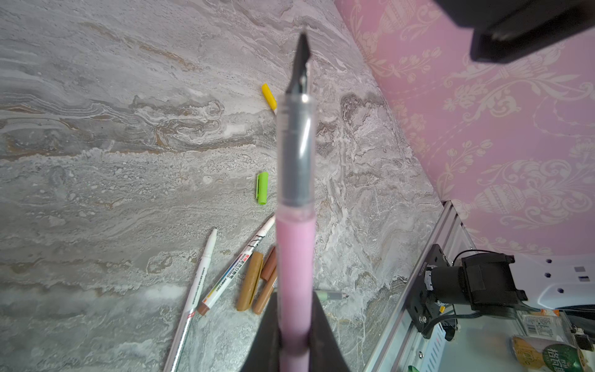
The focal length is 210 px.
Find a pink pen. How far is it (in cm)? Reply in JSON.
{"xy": [296, 119], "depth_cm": 5.1}
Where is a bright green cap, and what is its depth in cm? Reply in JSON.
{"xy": [263, 177], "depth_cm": 29.9}
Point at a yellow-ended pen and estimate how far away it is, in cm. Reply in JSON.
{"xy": [267, 93], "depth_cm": 35.0}
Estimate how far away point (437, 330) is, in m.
0.374
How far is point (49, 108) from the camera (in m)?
0.209
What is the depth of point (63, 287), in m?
0.174
